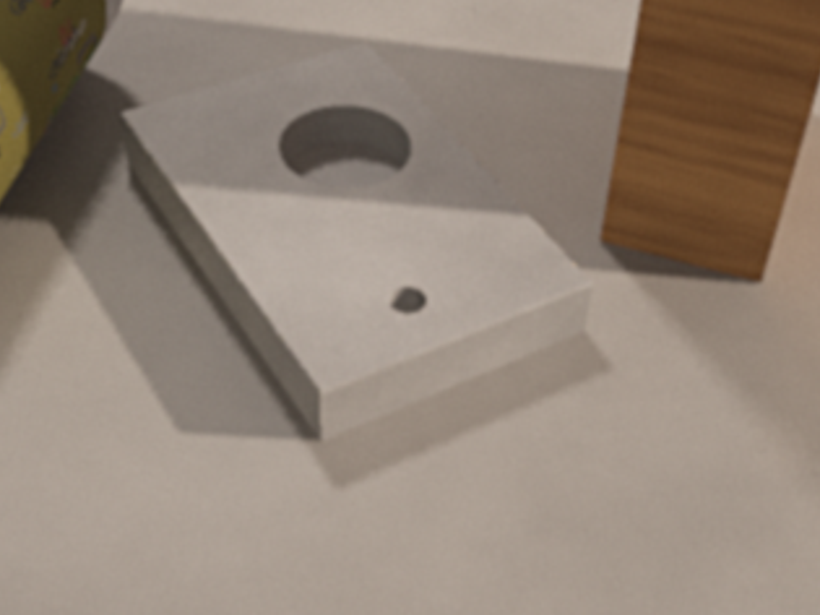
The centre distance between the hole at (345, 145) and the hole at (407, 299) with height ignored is 6 cm.
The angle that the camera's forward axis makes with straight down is 45 degrees.
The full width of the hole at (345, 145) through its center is 4 cm.
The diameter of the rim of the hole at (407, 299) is 1 cm.
